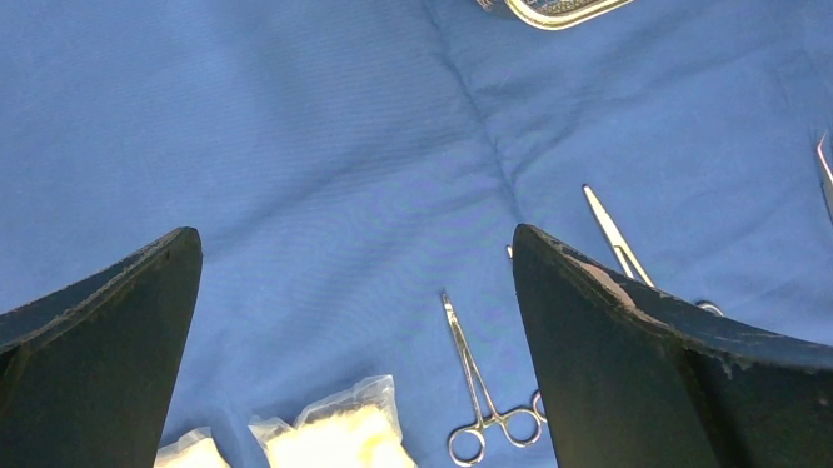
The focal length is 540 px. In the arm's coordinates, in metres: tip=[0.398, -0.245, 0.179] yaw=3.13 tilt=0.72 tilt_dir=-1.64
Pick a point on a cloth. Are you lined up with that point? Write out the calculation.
Cloth: at (148, 49)
Going straight down, the gripper lands at: (342, 156)
Error right in the picture ~ -0.103 m
Error up in the picture ~ 0.060 m
Picture right, in the arm's axes = (cos(yaw), sin(yaw)) = (cos(3.13), sin(3.13)) = (-1.000, 0.012)
Picture up, in the arm's axes = (-sin(yaw), cos(yaw)) = (-0.012, -1.000)
Move = error right * picture right + error up * picture up = -0.103 * (-1.000, 0.012) + 0.060 * (-0.012, -1.000) = (0.102, -0.061) m
New position = tip + move = (0.398, -0.245) + (0.102, -0.061) = (0.500, -0.306) m
Distance to move = sqrt(0.102**2 + (-0.061)**2) = 0.119 m
Lined up (within 0.02 m)? 0.119 >= 0.02, so no
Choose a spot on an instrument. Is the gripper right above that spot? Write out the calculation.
Instrument: at (498, 418)
Going straight down, the gripper lands at: (342, 156)
Error right in the picture ~ 0.099 m
Error up in the picture ~ -0.174 m
Picture right, in the arm's axes = (cos(yaw), sin(yaw)) = (cos(3.13), sin(3.13)) = (-1.000, 0.012)
Picture up, in the arm's axes = (-sin(yaw), cos(yaw)) = (-0.012, -1.000)
Move = error right * picture right + error up * picture up = 0.099 * (-1.000, 0.012) + (-0.174) * (-0.012, -1.000) = (-0.097, 0.175) m
New position = tip + move = (0.398, -0.245) + (-0.097, 0.175) = (0.301, -0.070) m
Distance to move = sqrt((-0.097)**2 + 0.175**2) = 0.200 m
Lined up (within 0.02 m)? 0.200 >= 0.02, so no
